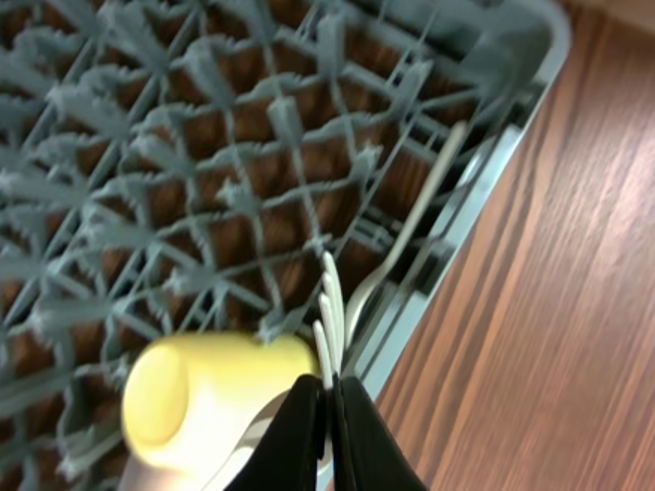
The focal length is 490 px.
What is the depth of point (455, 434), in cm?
33.0
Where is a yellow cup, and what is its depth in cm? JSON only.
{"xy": [205, 379], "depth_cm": 21.2}
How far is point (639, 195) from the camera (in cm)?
34.4
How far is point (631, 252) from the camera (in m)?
0.341
